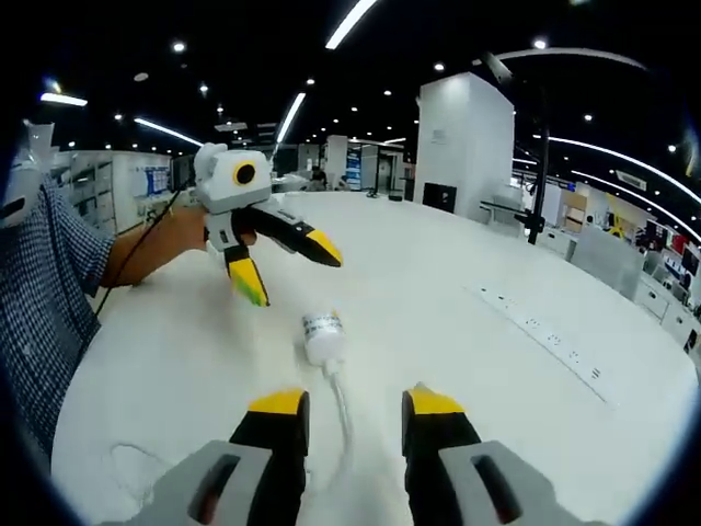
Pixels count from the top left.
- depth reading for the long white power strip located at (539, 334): 231 mm.
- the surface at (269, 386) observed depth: 167 mm.
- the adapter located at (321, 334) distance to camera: 184 mm.
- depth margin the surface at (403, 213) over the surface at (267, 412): 912 mm.
